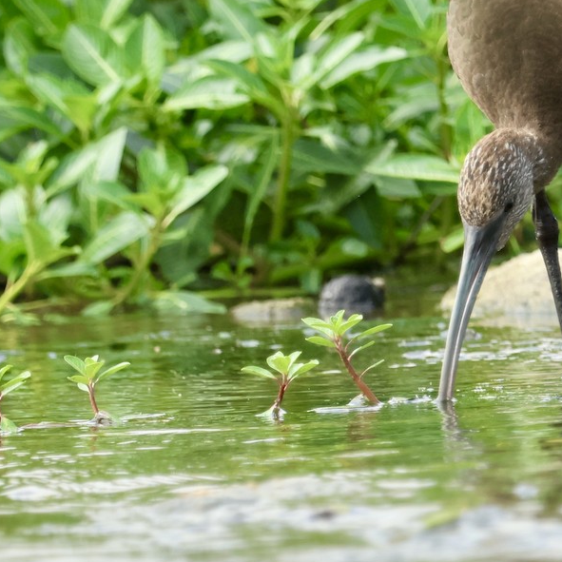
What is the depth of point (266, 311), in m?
11.891
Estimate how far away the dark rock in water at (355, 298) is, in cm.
1178.9
